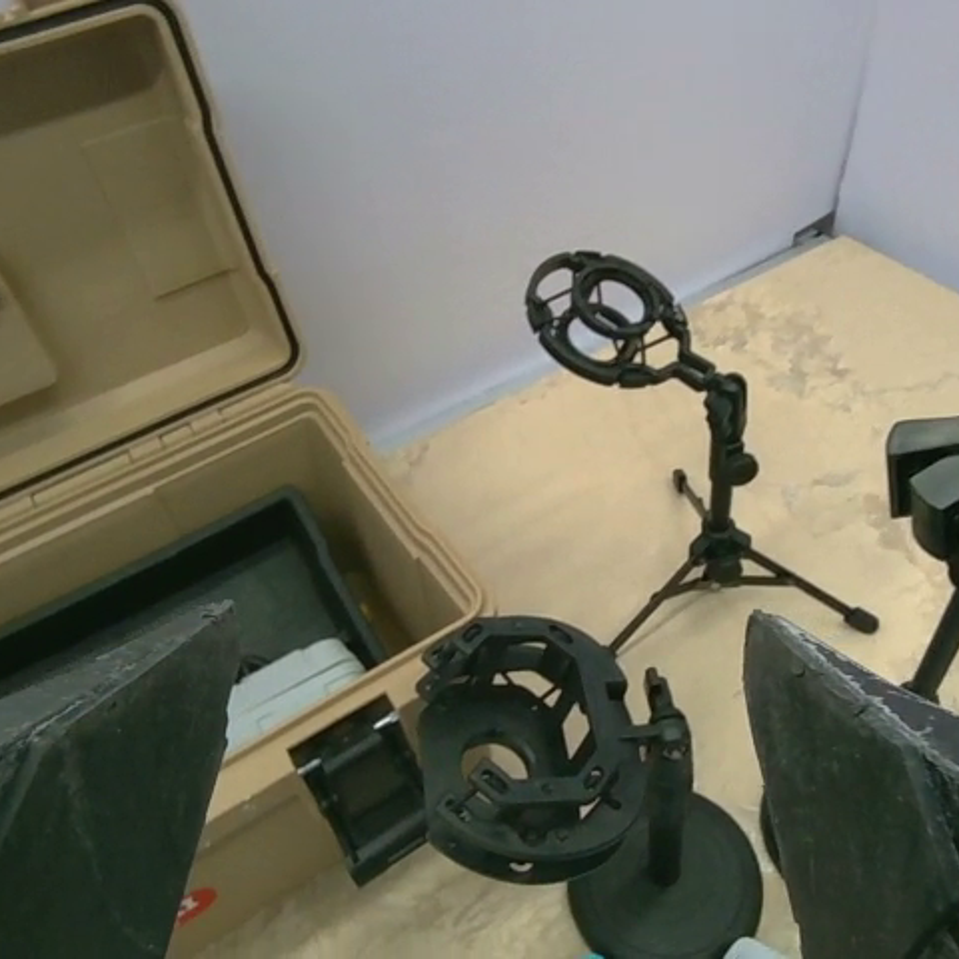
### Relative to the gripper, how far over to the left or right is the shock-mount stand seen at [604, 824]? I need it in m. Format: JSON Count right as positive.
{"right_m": 0.032}

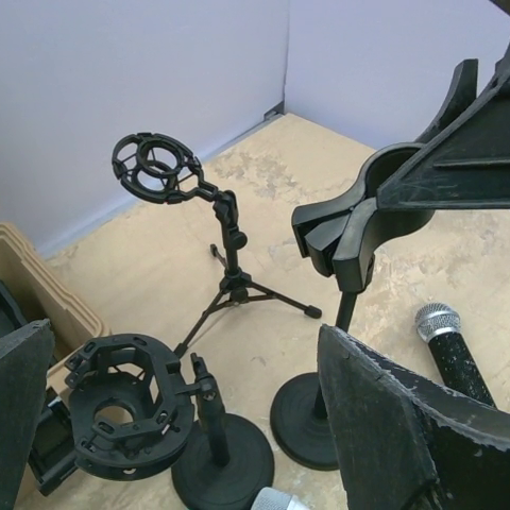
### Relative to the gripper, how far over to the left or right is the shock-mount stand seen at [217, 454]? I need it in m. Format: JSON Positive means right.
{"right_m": 0.015}

